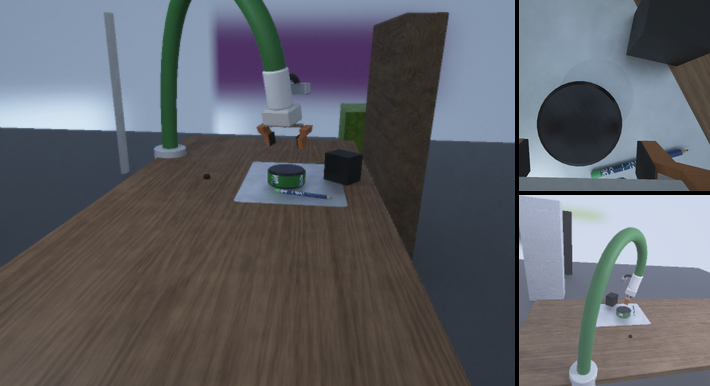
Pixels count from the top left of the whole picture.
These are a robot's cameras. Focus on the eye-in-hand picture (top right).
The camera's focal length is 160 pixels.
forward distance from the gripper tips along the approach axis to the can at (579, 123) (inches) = 2.2
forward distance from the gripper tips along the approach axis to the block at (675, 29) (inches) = 2.0
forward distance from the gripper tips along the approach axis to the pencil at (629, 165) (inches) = 3.0
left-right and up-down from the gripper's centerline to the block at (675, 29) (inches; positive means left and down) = (-2.9, -3.4)
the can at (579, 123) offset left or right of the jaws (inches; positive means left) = 0.4
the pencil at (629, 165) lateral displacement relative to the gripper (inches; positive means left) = -1.8
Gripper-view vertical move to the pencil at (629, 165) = down
